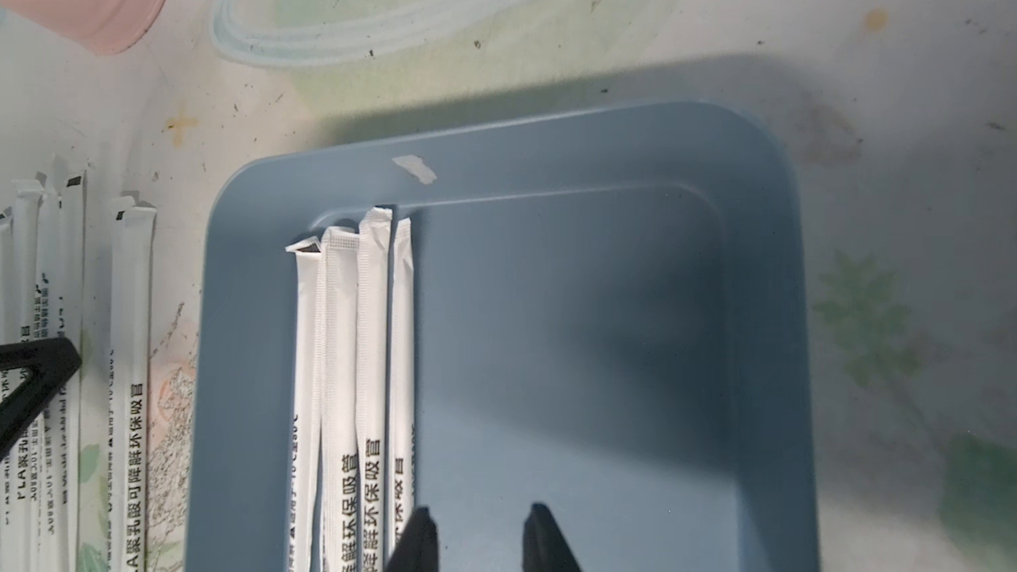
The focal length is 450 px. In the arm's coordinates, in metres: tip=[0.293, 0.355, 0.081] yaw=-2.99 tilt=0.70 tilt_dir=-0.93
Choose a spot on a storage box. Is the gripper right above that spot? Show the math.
Storage box: pixel (618, 336)
Spot straight below the gripper: (540, 450)
Error right in the picture ≈ 0.028 m
Error up in the picture ≈ 0.036 m
Picture right, in the arm's axes = (cos(yaw), sin(yaw)) = (cos(-2.99), sin(-2.99)) = (-0.989, -0.151)
Picture up, in the arm's axes = (-sin(yaw), cos(yaw)) = (0.151, -0.989)
Move = error right × picture right + error up × picture up = 0.028 × (-0.989, -0.151) + 0.036 × (0.151, -0.989) = (-0.022, -0.040) m
Goal = tip + move = (0.293, 0.355) + (-0.022, -0.040) = (0.271, 0.315) m
Distance to move = √((-0.022)² + (-0.040)²) = 0.046 m
Lined up (within 0.02 m)? 0.046 ≥ 0.02, so no
